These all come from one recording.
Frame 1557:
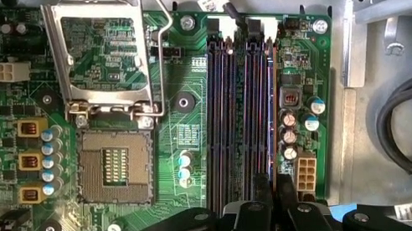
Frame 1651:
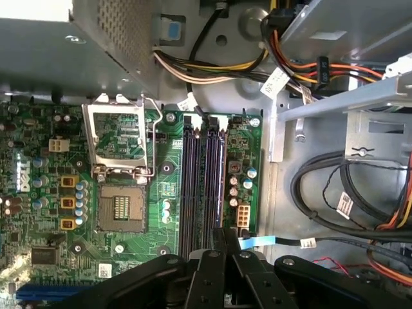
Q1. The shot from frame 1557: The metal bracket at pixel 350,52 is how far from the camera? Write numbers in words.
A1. Nineteen centimetres.

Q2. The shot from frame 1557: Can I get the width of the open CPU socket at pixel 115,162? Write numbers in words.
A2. Four centimetres.

